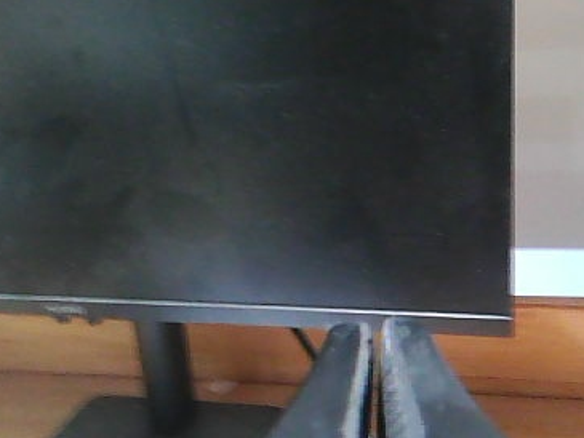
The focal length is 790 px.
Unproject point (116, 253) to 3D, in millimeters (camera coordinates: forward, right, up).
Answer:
(480, -101, -20)

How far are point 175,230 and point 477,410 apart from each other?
1.264 ft

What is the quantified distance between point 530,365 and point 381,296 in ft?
0.784

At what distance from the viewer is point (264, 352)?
0.683 metres

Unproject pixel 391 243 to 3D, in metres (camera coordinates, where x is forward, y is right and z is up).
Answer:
(0.427, 0.054, -0.014)

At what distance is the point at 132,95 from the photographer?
1.452 ft

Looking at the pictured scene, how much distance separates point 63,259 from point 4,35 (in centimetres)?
13.3

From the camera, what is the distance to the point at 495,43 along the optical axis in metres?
0.377

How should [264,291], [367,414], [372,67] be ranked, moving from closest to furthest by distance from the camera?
[367,414], [372,67], [264,291]

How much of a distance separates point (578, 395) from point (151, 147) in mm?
390

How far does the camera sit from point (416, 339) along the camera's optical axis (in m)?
0.111

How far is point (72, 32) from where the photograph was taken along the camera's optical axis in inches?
17.33

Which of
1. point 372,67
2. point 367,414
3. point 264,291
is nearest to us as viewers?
point 367,414

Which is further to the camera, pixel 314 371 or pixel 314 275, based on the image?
pixel 314 275

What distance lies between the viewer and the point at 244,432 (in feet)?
2.036

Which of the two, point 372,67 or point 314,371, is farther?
point 372,67

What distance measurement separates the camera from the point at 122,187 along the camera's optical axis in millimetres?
464

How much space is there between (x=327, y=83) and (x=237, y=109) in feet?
0.170

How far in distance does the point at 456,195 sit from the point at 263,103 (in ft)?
0.371

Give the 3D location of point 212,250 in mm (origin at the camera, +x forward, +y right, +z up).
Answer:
(461, -45, -18)

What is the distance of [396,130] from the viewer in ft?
1.330

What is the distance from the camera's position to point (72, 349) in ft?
2.405
